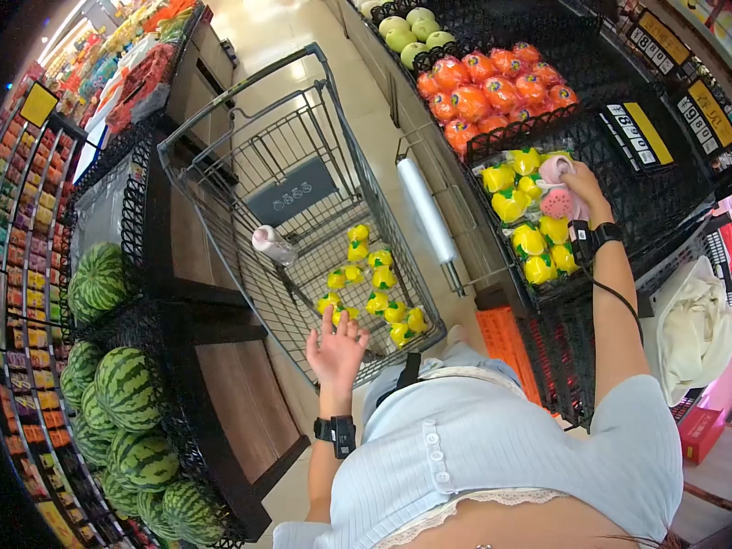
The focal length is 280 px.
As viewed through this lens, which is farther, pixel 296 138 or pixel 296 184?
pixel 296 184

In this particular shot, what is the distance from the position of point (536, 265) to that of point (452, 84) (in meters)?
0.432

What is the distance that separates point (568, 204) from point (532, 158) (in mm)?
141

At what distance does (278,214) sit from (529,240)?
733 mm

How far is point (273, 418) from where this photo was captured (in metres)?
1.107

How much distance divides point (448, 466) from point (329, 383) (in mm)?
276

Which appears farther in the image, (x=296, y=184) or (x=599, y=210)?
(x=296, y=184)

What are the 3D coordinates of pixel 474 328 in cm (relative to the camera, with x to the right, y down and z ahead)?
(54.1, 27.5, 132.0)

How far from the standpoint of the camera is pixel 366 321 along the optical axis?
0.922m

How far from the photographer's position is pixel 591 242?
32.7 centimetres

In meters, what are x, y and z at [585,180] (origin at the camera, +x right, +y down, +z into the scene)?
(0.397, -0.177, 0.378)

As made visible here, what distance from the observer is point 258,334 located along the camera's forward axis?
1.334 m

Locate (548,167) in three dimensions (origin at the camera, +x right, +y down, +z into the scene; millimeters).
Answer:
(344, -207, 426)

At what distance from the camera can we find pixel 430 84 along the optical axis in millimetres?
569

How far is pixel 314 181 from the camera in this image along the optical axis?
83.0 centimetres

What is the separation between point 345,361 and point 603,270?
0.430 m

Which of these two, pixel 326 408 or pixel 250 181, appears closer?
pixel 326 408

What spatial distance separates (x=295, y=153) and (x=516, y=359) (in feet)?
3.346

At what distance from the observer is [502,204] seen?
1.627ft

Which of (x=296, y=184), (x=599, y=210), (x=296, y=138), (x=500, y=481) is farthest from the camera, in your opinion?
(x=296, y=184)

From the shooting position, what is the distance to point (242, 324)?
4.065 feet

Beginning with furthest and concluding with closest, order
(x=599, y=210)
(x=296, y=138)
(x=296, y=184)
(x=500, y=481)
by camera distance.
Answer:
(x=296, y=184)
(x=296, y=138)
(x=599, y=210)
(x=500, y=481)

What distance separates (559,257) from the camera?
460 mm
